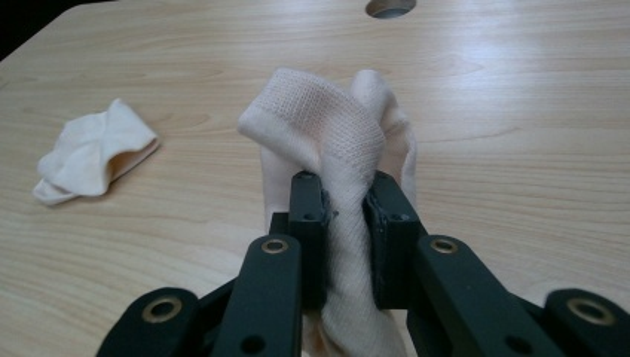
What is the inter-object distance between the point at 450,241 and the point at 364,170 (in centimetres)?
3.2

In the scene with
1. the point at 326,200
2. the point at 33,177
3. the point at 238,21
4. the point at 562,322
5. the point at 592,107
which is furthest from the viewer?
the point at 238,21

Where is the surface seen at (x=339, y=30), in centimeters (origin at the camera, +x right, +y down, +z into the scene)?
(2.4, -14.3, 31.3)

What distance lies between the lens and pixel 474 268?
63 millimetres

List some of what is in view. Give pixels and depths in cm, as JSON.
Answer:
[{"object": "pale pink sock", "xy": [335, 134], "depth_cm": 9.6}, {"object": "wooden counter", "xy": [520, 134], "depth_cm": 19.8}]

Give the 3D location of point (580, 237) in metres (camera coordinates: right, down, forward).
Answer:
(0.130, 0.029, 0.157)

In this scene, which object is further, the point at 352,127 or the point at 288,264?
the point at 352,127

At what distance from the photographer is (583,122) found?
19.3cm

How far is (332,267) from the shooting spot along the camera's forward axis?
85 mm

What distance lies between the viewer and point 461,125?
8.37 inches

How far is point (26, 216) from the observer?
25.8 cm

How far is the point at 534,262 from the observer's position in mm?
155

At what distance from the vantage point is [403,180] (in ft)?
0.403

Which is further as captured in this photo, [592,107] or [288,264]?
[592,107]

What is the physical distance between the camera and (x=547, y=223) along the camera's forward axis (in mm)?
164

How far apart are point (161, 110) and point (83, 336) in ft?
0.636

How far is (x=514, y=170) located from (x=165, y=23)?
17.15 inches
